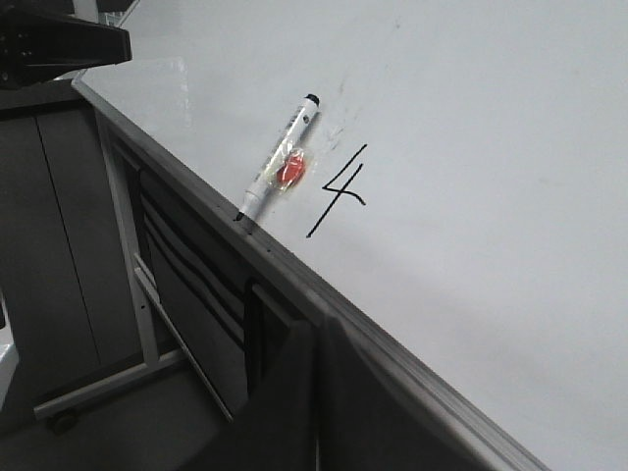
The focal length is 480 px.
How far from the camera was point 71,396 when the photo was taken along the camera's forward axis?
4.066 ft

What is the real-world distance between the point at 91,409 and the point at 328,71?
3.957 ft

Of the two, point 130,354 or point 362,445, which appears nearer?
point 362,445

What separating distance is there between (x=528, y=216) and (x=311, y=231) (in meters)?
0.159

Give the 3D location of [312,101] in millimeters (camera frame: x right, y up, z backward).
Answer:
(-5, 108, -417)

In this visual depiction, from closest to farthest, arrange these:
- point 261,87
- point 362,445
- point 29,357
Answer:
point 362,445 < point 261,87 < point 29,357

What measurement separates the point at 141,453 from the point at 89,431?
6.58 inches

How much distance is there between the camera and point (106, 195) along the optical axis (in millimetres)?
1060

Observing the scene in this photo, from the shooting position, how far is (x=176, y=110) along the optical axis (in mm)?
599

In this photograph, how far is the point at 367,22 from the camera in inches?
17.80

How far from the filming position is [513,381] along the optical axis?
24.6 cm

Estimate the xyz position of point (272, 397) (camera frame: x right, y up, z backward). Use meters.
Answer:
(-0.007, -0.028, -0.079)

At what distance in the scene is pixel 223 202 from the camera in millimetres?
459

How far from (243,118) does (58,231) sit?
2.424ft

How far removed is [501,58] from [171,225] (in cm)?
50.6

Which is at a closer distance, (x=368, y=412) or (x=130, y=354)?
(x=368, y=412)

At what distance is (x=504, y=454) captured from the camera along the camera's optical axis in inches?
9.19

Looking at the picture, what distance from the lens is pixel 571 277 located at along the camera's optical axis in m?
0.252

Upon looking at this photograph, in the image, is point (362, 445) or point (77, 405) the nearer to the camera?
point (362, 445)

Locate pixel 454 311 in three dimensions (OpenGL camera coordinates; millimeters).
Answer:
(80, -50, -280)

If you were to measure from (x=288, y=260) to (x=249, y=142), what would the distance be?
0.516 feet

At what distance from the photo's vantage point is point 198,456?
0.207 feet

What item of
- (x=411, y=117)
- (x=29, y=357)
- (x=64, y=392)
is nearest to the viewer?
(x=411, y=117)
